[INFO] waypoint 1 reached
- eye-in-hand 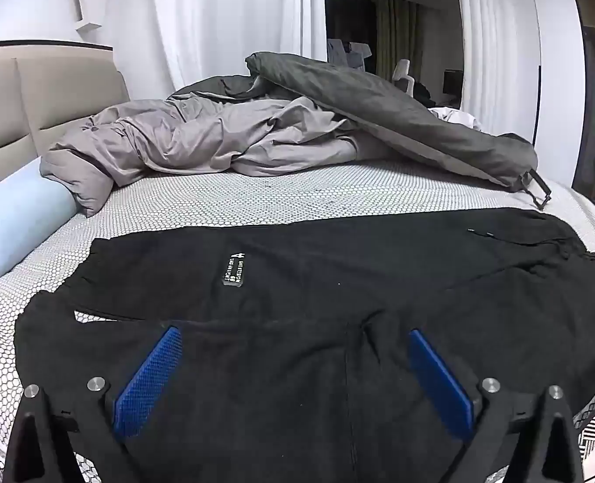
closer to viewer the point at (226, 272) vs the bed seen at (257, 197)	the point at (226, 272)
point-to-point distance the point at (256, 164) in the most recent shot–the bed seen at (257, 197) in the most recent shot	162 millimetres
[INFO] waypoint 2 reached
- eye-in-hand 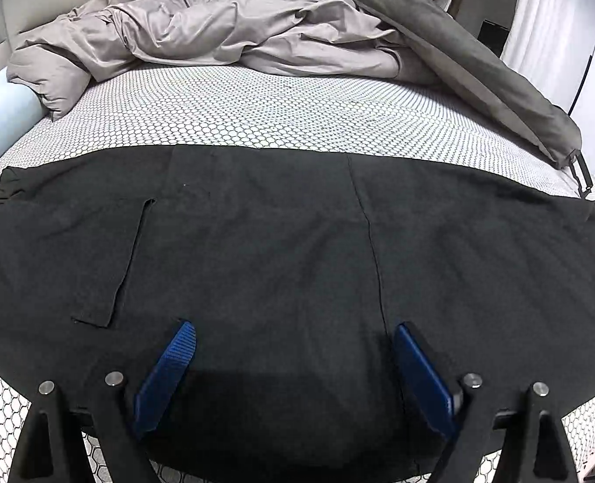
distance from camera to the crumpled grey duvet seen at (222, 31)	431 millimetres
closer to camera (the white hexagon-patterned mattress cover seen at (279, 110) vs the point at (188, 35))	the white hexagon-patterned mattress cover seen at (279, 110)
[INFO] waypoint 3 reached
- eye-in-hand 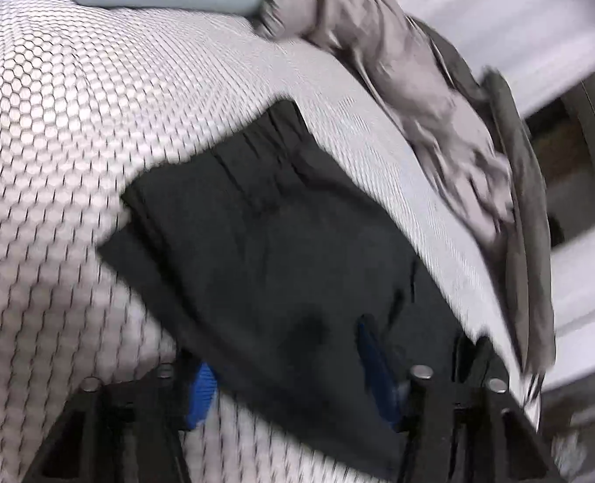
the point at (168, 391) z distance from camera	63 millimetres
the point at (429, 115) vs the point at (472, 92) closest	the point at (429, 115)
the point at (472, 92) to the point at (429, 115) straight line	427 millimetres
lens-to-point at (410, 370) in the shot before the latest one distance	96 millimetres
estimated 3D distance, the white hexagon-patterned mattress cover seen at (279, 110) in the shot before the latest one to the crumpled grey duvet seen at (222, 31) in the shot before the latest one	304 millimetres
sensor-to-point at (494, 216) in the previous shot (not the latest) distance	244 millimetres
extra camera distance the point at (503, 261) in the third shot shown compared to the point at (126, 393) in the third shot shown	566 millimetres
